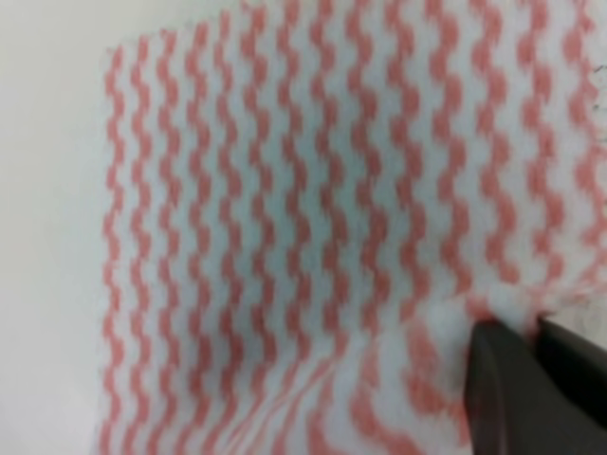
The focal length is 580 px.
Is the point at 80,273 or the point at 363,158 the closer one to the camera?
the point at 363,158

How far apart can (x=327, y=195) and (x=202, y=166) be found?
6.5cm

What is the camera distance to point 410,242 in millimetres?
169

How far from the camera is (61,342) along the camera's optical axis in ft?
0.807

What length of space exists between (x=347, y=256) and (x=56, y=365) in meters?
0.145

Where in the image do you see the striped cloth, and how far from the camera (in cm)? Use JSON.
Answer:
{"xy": [303, 209], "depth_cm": 17.9}

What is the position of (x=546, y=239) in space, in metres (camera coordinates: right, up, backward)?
(0.081, 0.002, -0.185)

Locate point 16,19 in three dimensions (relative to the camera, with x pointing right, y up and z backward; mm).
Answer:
(-130, 106, -274)

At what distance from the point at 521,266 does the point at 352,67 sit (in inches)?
3.53

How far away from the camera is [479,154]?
0.558 ft

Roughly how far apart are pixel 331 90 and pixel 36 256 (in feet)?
0.488

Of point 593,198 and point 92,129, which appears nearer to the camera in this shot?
point 593,198

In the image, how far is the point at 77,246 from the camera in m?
0.248

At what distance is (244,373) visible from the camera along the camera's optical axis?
0.602ft

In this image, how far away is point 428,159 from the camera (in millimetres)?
170

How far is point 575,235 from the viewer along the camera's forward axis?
7.16 inches

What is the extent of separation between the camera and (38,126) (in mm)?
264
